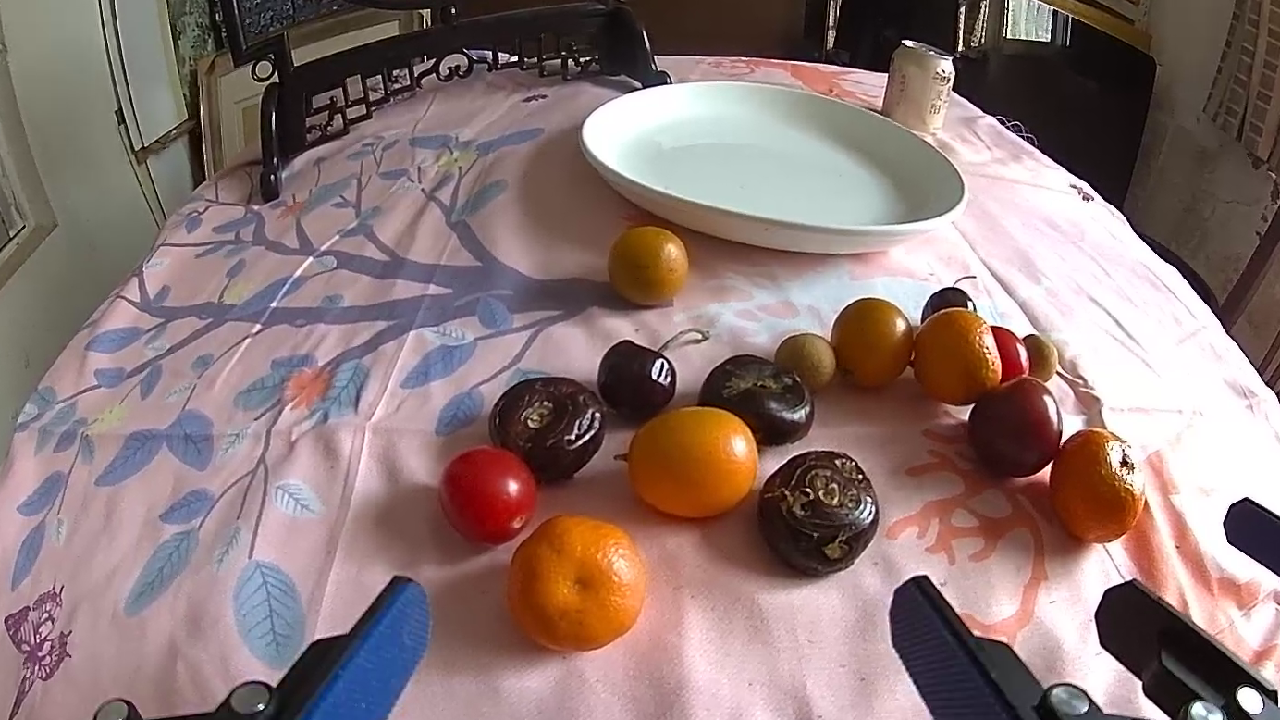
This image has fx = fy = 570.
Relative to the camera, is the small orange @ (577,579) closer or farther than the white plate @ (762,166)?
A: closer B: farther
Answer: A
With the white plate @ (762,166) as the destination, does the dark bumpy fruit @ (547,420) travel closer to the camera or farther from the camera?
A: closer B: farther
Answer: B
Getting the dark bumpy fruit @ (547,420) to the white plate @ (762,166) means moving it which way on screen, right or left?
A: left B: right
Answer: B
